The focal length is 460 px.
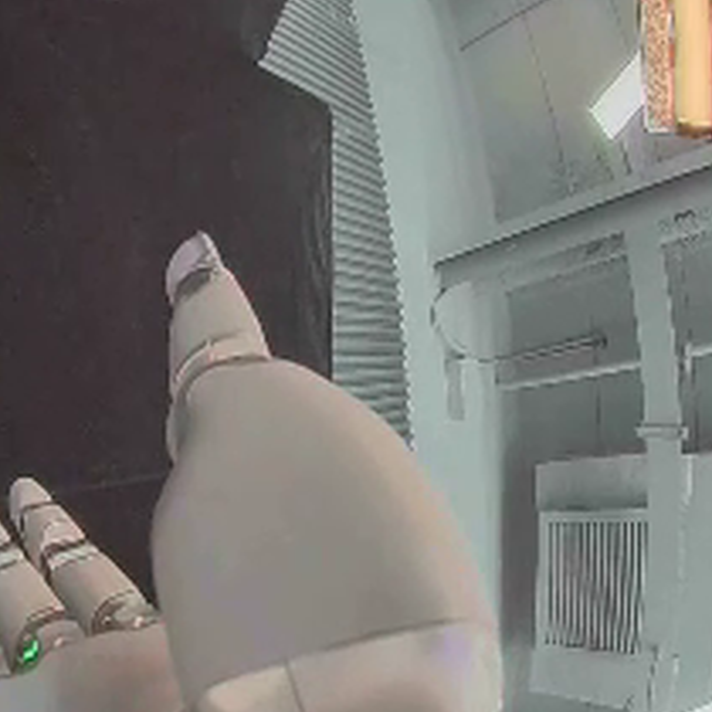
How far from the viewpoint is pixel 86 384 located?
2.409 feet

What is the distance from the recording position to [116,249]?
785 mm

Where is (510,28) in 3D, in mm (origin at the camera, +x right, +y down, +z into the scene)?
(1022, -1490, 2512)

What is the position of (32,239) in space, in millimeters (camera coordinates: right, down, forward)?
(-546, -171, 638)

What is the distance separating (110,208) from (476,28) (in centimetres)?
259.7

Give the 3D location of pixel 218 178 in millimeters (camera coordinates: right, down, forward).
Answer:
(-305, -337, 1006)

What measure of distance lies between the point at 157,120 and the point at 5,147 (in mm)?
344

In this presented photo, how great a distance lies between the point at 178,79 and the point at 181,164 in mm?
164

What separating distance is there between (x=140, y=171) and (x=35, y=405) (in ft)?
1.435

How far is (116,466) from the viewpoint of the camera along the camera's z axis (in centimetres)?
78.7

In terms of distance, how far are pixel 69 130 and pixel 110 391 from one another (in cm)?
41.7

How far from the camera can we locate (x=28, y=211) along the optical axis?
0.629m

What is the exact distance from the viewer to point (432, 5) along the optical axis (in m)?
2.536

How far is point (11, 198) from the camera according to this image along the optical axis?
0.601 m

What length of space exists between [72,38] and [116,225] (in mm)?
319

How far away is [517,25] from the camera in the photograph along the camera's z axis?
8.181 feet

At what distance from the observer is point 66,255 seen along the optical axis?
2.281 feet

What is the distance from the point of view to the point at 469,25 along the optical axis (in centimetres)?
260.9
